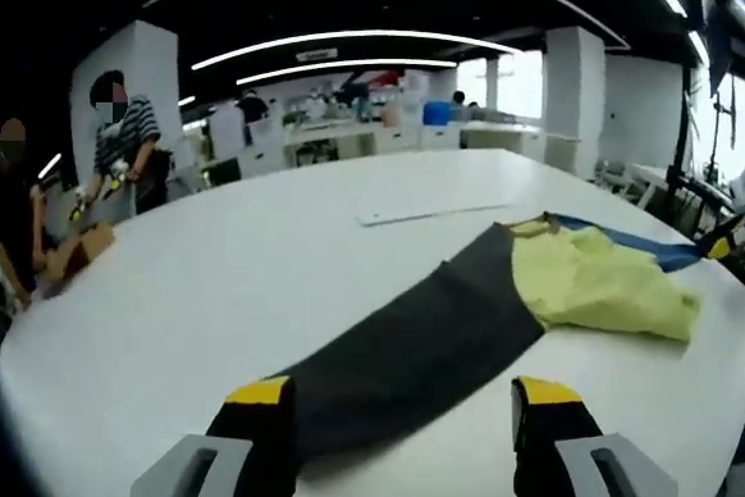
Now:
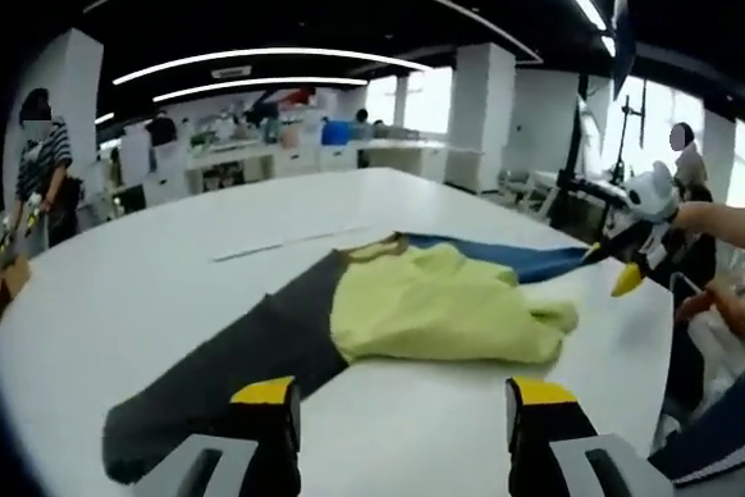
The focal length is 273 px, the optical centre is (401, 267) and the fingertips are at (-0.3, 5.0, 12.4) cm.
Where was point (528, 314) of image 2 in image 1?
[680, 297]
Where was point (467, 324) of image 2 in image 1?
[640, 300]
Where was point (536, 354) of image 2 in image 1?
[684, 333]
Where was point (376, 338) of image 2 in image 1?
[571, 308]
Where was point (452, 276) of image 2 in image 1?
[608, 258]
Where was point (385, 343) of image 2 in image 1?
[578, 313]
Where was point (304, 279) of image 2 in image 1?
[475, 249]
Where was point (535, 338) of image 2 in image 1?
[684, 319]
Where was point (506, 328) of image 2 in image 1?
[665, 307]
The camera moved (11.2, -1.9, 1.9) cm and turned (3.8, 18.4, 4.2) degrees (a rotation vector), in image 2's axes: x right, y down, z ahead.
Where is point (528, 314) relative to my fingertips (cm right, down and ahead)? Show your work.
In image 1: (680, 297)
Lens distortion: too large to triangulate
Depth ~ 24.3 cm
Right of the camera ~ 12.3 cm
Down from the camera ~ 4.6 cm
Offset = (right, down, depth) - fingertips = (12.3, 4.6, 24.3) - (-0.3, 5.0, 12.4) = (12.6, -0.4, 11.9) cm
Is that point where the fingertips would close? no
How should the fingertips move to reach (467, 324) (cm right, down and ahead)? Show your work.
In image 1: (640, 300)
Lens distortion: too large to triangulate
Depth ~ 24.2 cm
Right of the camera ~ 6.1 cm
Down from the camera ~ 5.3 cm
Offset = (right, down, depth) - fingertips = (6.1, 5.3, 24.2) - (-0.3, 5.0, 12.4) = (6.4, 0.3, 11.8) cm
Is that point where the fingertips would close? no
